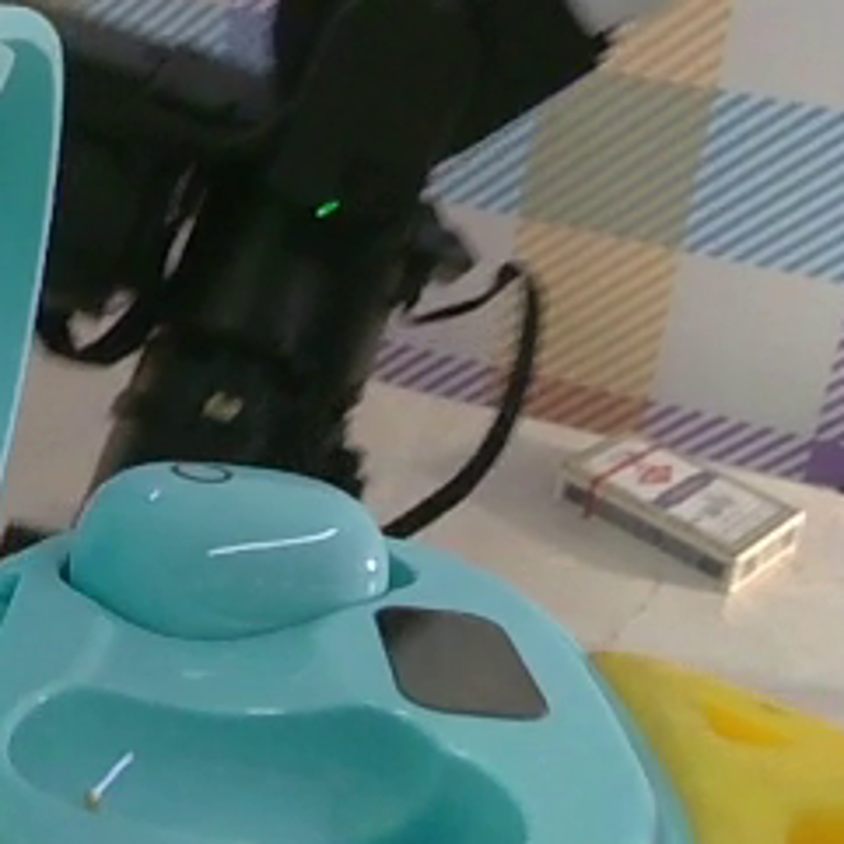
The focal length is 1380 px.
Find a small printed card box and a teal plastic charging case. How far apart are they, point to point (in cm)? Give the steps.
Small printed card box: at (688, 513), depth ≈ 58.2 cm
Teal plastic charging case: at (295, 810), depth ≈ 6.3 cm
Difference across the image ≈ 19.7 cm
Depth difference = 58.2 - 6.3 = 51.9 cm
Total distance = √(difference across the image² + depth difference²) = √(19.7² + 51.9²) = 55.5 cm
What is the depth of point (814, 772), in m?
0.070
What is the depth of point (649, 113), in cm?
71.3
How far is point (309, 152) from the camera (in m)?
0.296
